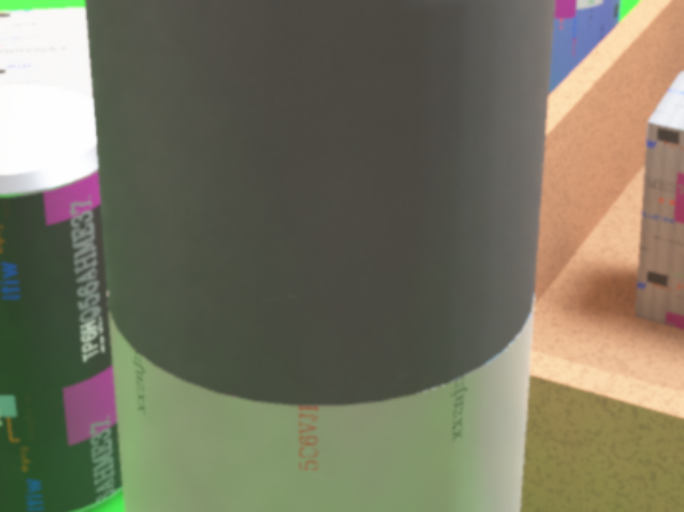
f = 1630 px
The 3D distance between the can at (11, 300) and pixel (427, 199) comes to 8.4 inches.
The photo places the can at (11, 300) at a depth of 18.4 inches.
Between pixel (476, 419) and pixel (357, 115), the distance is 3.0 inches.
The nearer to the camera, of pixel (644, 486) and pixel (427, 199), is pixel (427, 199).
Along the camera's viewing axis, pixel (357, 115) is 10.7 inches out.
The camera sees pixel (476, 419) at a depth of 12.5 inches.
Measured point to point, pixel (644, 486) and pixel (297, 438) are 6.8 inches apart.
